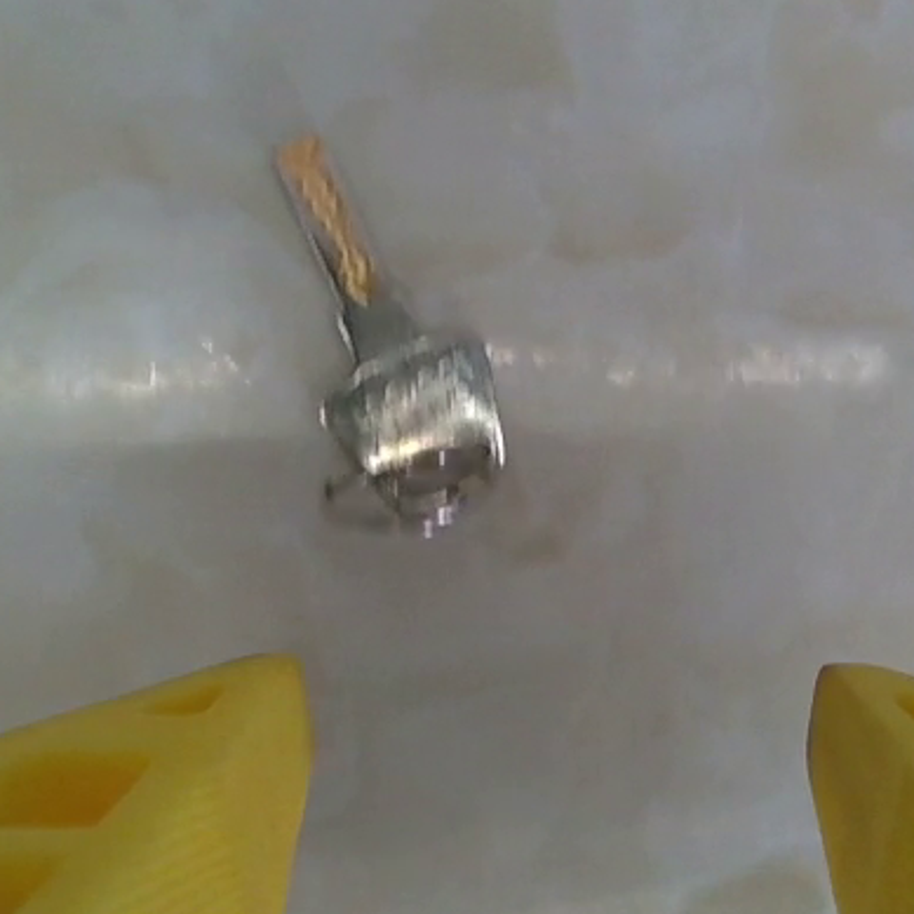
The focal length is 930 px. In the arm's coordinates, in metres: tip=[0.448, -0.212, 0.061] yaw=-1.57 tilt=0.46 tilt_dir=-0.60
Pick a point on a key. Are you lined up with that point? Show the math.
Key: at (414, 419)
Where the gripper would land: (480, 583)
Error right in the picture ≈ -0.009 m
Error up in the picture ≈ 0.025 m
Picture right, in the arm's axes = (cos(yaw), sin(yaw)) = (cos(-1.57), sin(-1.57)) = (0.001, -1.000)
Picture up, in the arm's axes = (-sin(yaw), cos(yaw)) = (1.000, 0.001)
Move = error right · picture right + error up · picture up = -0.009 · (0.001, -1.000) + 0.025 · (1.000, 0.001) = (0.025, 0.009) m
Target = tip + move = (0.448, -0.212) + (0.025, 0.009) = (0.473, -0.203) m
Distance to move = √(0.025² + 0.009²) = 0.027 m
Lined up (within 0.02 m)? 0.027 ≥ 0.02, so no
